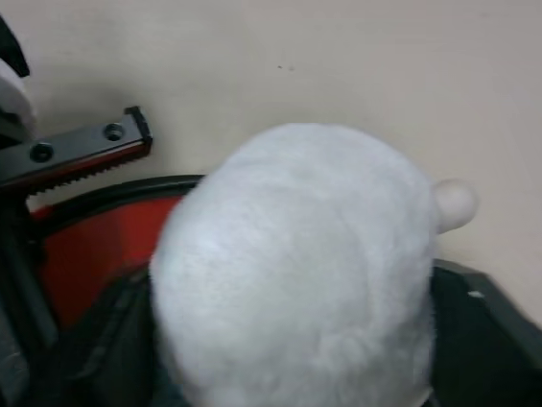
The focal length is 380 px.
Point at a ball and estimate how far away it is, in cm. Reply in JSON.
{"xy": [302, 279], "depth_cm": 7.1}
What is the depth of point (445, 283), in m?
0.078
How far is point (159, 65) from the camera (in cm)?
20.1
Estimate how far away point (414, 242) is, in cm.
8.1
